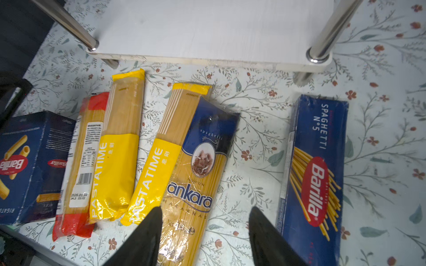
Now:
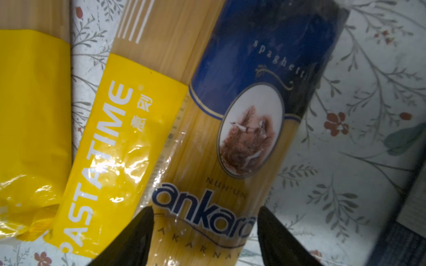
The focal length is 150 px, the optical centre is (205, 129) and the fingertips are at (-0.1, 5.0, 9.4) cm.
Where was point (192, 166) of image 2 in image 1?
[182, 174]
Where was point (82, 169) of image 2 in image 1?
[142, 181]
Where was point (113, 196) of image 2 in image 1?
[153, 192]
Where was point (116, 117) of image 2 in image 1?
[156, 160]
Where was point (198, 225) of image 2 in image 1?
[185, 200]
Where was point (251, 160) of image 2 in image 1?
[204, 170]
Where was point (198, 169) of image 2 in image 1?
[185, 175]
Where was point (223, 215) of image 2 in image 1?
[195, 194]
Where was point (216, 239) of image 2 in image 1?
[193, 205]
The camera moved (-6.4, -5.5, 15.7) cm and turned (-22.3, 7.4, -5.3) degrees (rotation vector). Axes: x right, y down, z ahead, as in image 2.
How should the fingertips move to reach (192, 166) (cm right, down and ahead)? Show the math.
Match in image 1: (182, 174)
Lens distortion: small, but non-square pixels can throw off triangulation
Estimated depth ~ 9.1 cm
Right of the camera = (x - centre x) * depth / focal length = (192 - 205) * 9.1 / 150 = -0.8 cm
Down from the camera = (y - centre y) * depth / focal length = (166 - 129) * 9.1 / 150 = 2.2 cm
Offset = (right, down, depth) - fingertips = (-0.8, 2.2, 9.1) - (-0.1, 5.0, 9.4) = (-0.7, -2.8, -0.3) cm
If I closed now, would that point be between the fingertips? no
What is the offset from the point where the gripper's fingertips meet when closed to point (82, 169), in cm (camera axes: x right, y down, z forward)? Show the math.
Match in image 1: (142, 181)
Lens distortion: small, but non-square pixels can throw off triangulation
Estimated depth ~ 10.2 cm
Right of the camera ~ -8.4 cm
Down from the camera ~ 2.5 cm
Offset = (right, down, depth) - fingertips = (-8.4, 2.5, 10.2) - (-0.1, 5.0, 9.4) = (-8.3, -2.5, 0.8) cm
If I closed now, would that point be between the fingertips? no
